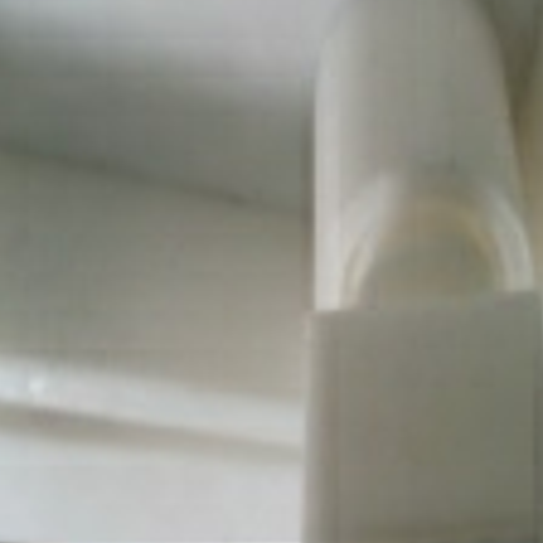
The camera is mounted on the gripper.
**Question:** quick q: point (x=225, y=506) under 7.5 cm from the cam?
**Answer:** No.

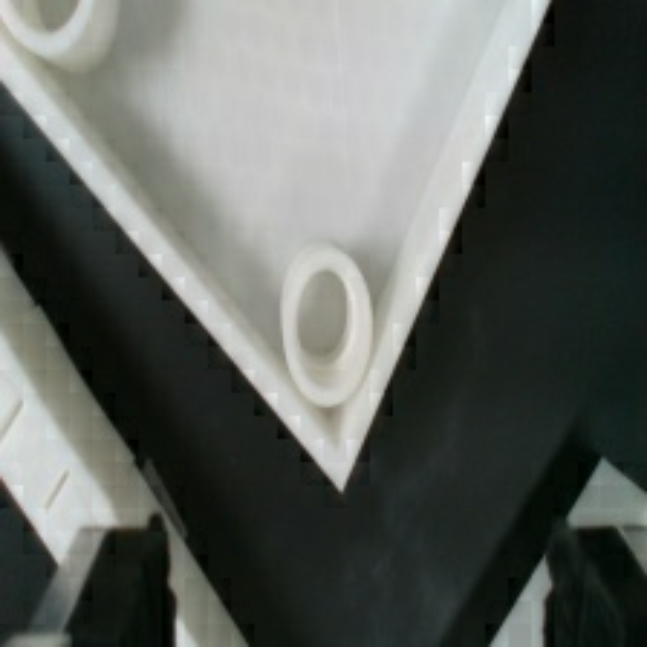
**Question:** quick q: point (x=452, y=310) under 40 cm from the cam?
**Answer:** Yes.

